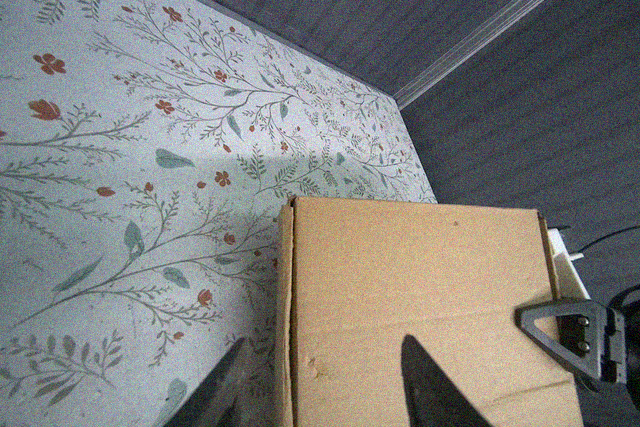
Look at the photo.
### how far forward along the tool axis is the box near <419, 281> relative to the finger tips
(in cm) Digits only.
9.2

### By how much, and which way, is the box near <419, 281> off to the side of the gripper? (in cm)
8.0 right

